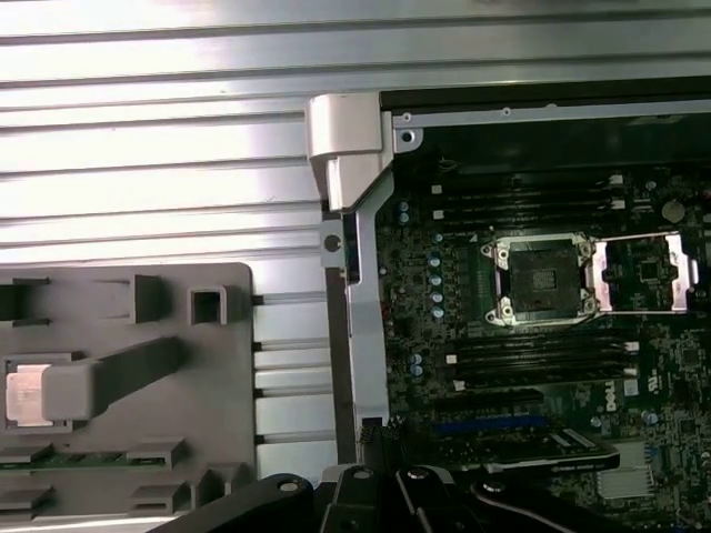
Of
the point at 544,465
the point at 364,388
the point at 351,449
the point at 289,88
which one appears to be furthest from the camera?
the point at 289,88

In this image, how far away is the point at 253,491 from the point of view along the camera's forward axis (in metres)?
0.11

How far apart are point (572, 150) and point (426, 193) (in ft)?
0.36

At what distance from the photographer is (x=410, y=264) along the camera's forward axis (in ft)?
1.20

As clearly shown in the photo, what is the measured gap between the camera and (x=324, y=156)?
8.60 inches

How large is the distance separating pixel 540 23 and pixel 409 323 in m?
0.29

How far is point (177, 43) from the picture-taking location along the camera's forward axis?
385mm

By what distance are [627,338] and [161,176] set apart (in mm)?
419

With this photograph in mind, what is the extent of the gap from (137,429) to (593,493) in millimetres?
386

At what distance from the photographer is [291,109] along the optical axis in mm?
385

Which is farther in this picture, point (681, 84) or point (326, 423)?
point (326, 423)

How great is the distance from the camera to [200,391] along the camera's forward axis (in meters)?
0.37

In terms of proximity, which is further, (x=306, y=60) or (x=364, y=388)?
(x=306, y=60)

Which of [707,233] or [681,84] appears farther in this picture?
[707,233]

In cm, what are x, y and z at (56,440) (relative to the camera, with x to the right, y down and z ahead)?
(-25.2, 14.2, 36.8)

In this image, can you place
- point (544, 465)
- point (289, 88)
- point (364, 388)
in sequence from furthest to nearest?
point (289, 88), point (544, 465), point (364, 388)

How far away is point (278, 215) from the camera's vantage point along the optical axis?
0.38 metres

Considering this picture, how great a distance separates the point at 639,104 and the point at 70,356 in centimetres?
43.0

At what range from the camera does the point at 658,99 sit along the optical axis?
22.0cm

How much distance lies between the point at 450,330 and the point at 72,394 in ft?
0.87

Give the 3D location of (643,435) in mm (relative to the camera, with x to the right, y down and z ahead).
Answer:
(242, 137, 364)

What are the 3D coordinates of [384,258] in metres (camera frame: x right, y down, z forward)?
(0.025, -0.012, 0.364)

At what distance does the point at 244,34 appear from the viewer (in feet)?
1.26
